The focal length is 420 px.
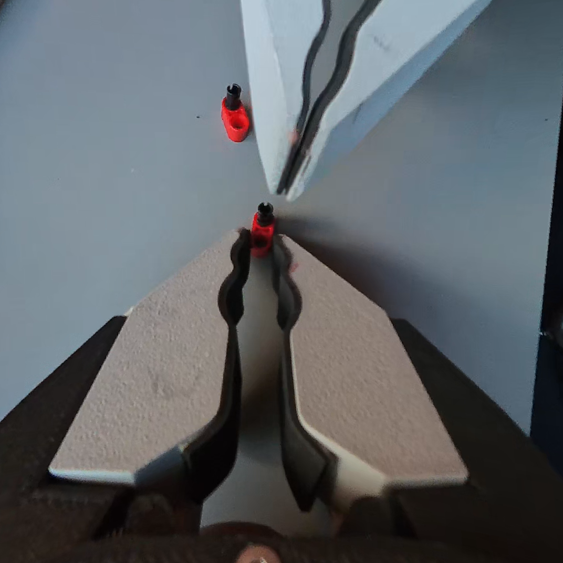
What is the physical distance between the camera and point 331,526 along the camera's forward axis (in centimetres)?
13.6

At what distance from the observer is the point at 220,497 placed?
0.133 m

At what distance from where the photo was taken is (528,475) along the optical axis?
66 millimetres

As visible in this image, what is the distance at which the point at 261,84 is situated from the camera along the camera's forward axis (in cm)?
10.4

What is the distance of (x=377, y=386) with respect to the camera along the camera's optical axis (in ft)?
0.262

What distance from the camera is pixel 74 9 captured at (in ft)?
0.531

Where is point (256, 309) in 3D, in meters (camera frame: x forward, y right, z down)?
(0.149, -0.009, 0.010)

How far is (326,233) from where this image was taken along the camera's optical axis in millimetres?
161

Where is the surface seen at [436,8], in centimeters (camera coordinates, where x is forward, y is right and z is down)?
(9.3, 3.3, -5.9)

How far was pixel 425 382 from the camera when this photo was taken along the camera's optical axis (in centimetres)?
8.1

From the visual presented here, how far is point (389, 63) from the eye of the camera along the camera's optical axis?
98 mm

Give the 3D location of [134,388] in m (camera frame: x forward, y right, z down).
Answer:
(0.077, -0.027, 0.020)
